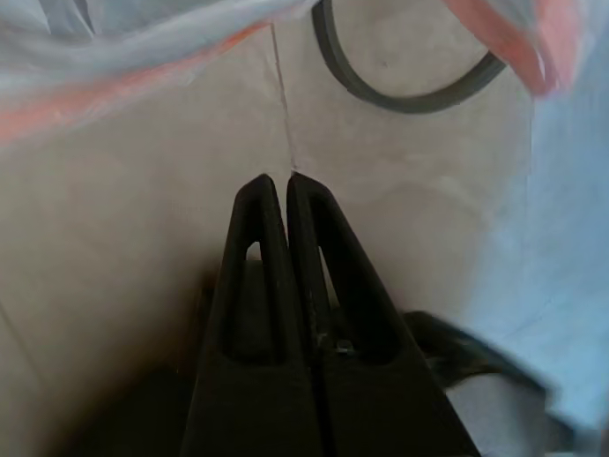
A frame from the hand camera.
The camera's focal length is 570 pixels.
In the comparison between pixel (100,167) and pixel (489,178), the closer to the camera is pixel (100,167).
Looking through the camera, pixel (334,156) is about 25 in away.
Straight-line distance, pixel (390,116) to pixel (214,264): 10 in.
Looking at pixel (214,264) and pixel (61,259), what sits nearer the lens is pixel (61,259).
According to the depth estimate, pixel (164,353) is 24 in from the camera.
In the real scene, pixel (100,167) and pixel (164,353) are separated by 9 in, point to point.
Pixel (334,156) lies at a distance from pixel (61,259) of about 12 in.
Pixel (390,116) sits 25 in from the camera.
